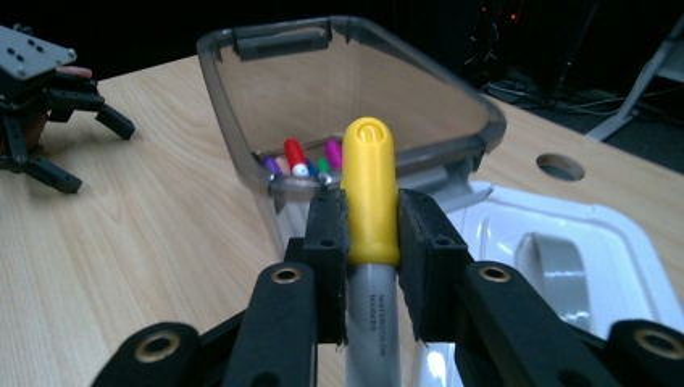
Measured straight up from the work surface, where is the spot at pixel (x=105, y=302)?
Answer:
Its height is 0.0 cm.
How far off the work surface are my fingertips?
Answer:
I'd estimate 15.4 cm.
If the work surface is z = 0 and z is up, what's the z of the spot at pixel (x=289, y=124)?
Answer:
Its height is 2.6 cm.
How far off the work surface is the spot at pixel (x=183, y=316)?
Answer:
It's 0.0 cm up.
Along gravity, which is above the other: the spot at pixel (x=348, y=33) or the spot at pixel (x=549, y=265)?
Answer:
The spot at pixel (x=348, y=33) is higher.
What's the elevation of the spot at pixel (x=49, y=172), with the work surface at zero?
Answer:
Its height is 3.1 cm.
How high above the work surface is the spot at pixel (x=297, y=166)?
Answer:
It's 3.5 cm up.
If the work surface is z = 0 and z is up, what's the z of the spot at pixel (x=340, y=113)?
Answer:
Its height is 3.1 cm.
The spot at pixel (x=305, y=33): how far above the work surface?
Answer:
It's 11.8 cm up.
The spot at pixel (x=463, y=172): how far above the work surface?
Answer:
It's 11.0 cm up.
